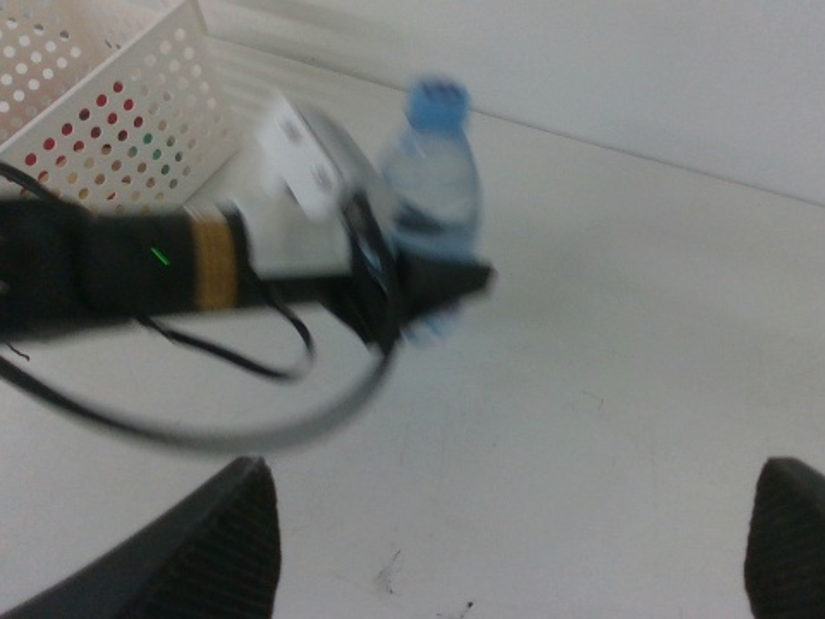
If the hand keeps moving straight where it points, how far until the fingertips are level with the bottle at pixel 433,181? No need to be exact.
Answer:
0.30 m
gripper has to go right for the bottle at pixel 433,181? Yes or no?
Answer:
no
